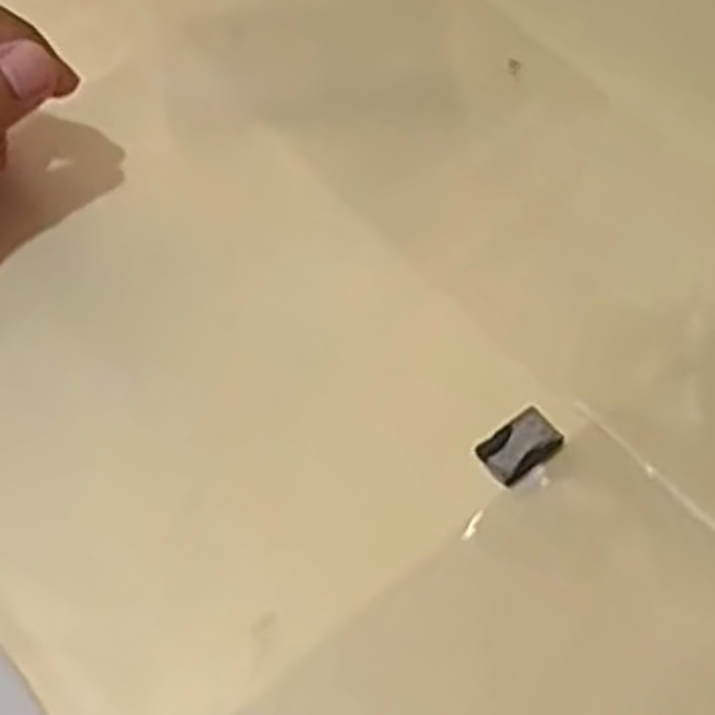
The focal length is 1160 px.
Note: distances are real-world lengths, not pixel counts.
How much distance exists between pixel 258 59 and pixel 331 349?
0.121m

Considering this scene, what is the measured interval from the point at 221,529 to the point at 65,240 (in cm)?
10.8

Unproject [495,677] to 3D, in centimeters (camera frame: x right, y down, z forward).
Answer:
(3.4, 8.0, 29.9)

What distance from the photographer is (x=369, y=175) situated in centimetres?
38.2

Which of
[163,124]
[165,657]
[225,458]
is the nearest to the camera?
[165,657]

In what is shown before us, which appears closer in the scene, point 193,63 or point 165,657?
point 165,657

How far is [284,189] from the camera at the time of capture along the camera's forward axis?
377 millimetres

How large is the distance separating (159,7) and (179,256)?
113 millimetres

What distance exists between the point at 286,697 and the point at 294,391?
0.087m

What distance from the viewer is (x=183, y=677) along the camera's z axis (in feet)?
0.945

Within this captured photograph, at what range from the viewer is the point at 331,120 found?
1.285 ft

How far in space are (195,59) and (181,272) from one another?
93mm

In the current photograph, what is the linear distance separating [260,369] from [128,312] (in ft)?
0.142

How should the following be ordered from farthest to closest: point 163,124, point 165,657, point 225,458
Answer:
1. point 163,124
2. point 225,458
3. point 165,657

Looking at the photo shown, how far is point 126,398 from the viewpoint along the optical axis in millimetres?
327

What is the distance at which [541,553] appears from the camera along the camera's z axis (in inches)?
12.37

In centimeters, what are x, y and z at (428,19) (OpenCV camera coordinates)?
(2.6, -12.4, 42.1)

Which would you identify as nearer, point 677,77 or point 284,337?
point 284,337

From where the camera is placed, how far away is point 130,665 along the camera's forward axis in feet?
0.949

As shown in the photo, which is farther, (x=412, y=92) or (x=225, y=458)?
(x=412, y=92)

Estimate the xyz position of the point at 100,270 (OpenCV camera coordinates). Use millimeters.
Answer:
(-78, -26, 350)

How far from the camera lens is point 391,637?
0.300m

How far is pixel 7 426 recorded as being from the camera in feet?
1.041
